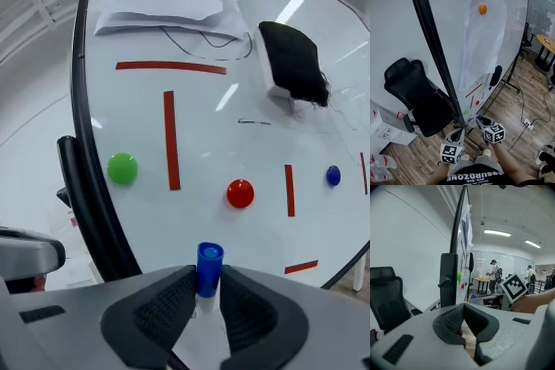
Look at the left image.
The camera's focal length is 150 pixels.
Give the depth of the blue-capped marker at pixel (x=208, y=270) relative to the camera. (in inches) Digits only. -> 3.9
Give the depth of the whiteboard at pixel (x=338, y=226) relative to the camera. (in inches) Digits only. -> 7.7
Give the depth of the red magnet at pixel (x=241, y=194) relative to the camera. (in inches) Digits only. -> 6.1
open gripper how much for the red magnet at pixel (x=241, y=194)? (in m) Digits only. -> 0.031
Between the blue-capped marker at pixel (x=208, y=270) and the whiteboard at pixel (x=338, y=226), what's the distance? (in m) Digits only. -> 0.228
